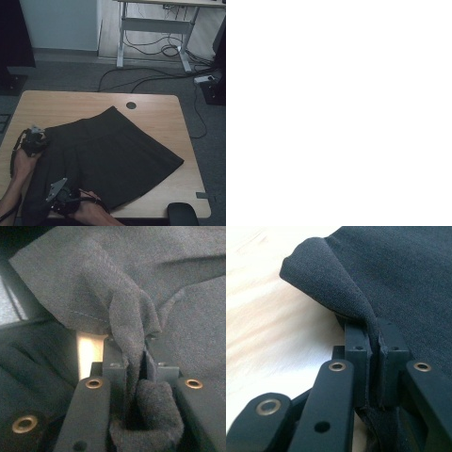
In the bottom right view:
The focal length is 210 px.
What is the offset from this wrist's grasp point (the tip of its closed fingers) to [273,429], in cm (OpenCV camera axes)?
(-3.5, 2.1, -5.8)

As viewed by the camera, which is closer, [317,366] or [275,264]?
[317,366]

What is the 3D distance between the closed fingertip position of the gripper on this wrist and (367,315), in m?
0.022

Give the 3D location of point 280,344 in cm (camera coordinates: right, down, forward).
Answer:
(-3.4, 0.3, 12.2)

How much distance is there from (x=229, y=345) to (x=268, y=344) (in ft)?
0.077

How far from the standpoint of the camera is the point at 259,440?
5.0 centimetres

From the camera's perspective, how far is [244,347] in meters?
0.123

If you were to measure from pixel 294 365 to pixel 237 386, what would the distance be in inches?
1.24

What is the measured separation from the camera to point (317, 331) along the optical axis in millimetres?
123

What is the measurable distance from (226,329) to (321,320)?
58 mm

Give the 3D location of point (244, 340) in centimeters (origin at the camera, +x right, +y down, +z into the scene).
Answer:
(-5.5, 0.1, 12.5)

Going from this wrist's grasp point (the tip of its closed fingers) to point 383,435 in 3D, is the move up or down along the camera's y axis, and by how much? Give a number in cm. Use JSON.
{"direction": "down", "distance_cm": 3.7}

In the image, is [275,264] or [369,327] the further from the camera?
[275,264]

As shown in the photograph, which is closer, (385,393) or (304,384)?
(385,393)

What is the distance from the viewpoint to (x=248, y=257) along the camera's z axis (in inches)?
5.99

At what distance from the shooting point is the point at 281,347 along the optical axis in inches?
4.74

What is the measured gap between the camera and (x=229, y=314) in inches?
5.24

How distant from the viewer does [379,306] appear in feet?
0.370

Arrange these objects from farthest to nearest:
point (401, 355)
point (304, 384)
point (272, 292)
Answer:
1. point (272, 292)
2. point (304, 384)
3. point (401, 355)

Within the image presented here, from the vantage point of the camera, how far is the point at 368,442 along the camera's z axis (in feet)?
0.278

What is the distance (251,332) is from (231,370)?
2.4cm

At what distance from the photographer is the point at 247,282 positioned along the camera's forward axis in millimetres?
142

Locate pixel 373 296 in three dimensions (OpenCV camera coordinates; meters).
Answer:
(0.020, -0.024, 0.116)

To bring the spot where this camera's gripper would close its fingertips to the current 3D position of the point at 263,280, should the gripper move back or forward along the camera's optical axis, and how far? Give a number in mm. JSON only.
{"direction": "forward", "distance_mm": 32}

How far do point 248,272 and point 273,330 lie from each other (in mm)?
52

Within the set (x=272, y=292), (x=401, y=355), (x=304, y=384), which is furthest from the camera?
(x=272, y=292)
